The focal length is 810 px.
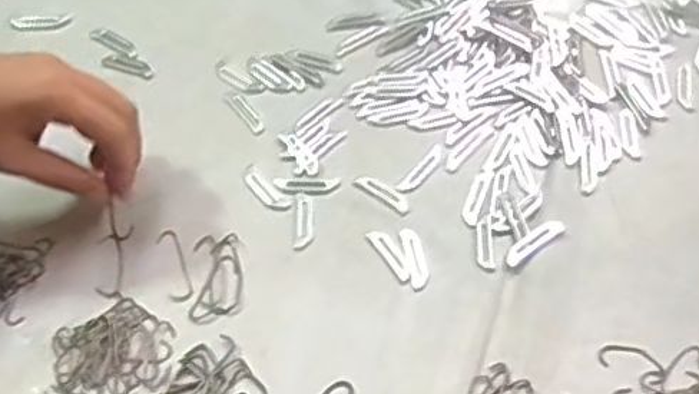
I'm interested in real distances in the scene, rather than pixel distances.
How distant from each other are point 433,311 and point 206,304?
0.13 meters

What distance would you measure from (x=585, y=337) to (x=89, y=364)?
11.14 inches

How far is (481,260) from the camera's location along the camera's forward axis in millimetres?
478

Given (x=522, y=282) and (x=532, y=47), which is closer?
(x=522, y=282)

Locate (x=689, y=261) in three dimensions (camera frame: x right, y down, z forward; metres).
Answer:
(0.203, 0.037, 0.460)

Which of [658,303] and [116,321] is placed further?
[116,321]

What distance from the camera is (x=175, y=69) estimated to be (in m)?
0.60

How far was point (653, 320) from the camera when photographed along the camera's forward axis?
0.44 meters

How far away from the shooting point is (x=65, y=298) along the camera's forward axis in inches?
20.21

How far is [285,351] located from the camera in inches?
18.52

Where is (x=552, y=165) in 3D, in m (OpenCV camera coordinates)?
(0.129, -0.020, 0.507)

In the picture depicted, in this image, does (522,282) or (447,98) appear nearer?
(522,282)

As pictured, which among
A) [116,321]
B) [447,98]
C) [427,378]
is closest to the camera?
[427,378]

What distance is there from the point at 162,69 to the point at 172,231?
13.3 centimetres

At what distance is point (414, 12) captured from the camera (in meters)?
0.60

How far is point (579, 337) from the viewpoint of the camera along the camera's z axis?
0.44 meters

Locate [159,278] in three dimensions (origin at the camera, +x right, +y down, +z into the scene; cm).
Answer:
(-11.1, 5.0, 50.8)

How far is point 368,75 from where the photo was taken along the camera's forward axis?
57.5 cm

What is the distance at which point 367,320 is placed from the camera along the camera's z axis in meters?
0.47

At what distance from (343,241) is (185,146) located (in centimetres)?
12.7

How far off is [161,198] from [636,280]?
11.76 inches

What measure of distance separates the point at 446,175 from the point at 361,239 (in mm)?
70

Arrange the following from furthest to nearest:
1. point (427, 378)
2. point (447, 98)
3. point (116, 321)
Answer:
point (447, 98) → point (116, 321) → point (427, 378)
